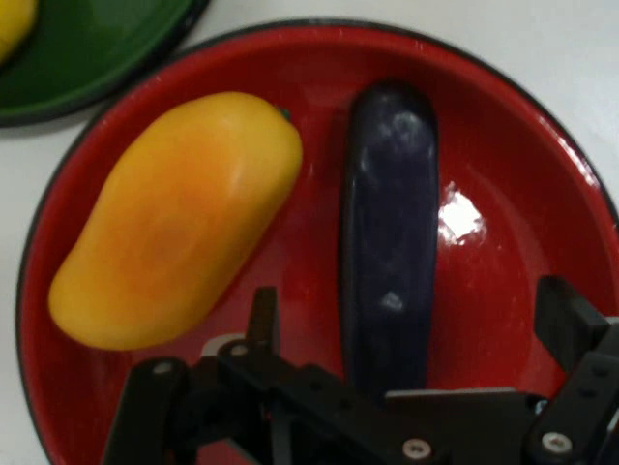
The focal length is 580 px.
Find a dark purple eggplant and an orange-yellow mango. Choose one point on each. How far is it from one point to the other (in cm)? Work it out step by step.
Dark purple eggplant: pixel (389, 242), depth ≈ 21.9 cm
Orange-yellow mango: pixel (179, 218), depth ≈ 20.9 cm
Offset across the image ≈ 7.7 cm
Depth offset = 21.9 − 20.9 = 1.0 cm
Distance = √(offset across the image² + depth offset²) = √(7.7² + 1.0²) = 7.8 cm
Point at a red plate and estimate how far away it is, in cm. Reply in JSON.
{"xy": [522, 126], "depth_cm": 22.4}
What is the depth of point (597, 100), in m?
0.249
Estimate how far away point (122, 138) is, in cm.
22.8
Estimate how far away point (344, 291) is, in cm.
22.6
